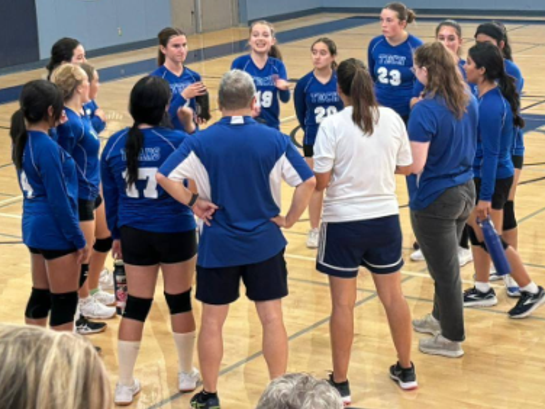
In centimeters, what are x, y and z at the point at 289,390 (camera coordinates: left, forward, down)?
(-4, 302, 49)

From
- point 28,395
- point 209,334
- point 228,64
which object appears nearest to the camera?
point 28,395

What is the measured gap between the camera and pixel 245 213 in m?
5.60

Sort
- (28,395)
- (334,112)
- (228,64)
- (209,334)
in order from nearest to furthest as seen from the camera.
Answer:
(28,395), (209,334), (334,112), (228,64)

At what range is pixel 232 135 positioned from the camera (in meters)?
5.52

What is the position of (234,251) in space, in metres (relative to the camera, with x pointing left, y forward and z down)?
(0.19, 5.64, 0.23)

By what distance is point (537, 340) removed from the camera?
6832 millimetres

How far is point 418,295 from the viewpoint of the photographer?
776cm

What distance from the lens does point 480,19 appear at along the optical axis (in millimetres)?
22114

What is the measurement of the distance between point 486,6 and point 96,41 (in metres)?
8.10

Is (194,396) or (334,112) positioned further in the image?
(334,112)

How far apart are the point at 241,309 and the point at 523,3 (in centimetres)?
1626

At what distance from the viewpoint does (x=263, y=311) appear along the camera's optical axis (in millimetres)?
5847

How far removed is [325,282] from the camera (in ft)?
26.8

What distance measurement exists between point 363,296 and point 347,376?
1.61 meters

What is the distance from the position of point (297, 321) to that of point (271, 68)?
213cm

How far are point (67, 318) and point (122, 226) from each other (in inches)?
25.8

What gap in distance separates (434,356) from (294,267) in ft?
6.69

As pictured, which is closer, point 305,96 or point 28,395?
point 28,395

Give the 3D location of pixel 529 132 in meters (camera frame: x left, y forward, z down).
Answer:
(-2.85, 12.53, -0.79)

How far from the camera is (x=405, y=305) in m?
6.12

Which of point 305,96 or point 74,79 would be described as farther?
point 305,96

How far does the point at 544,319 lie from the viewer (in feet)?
23.5
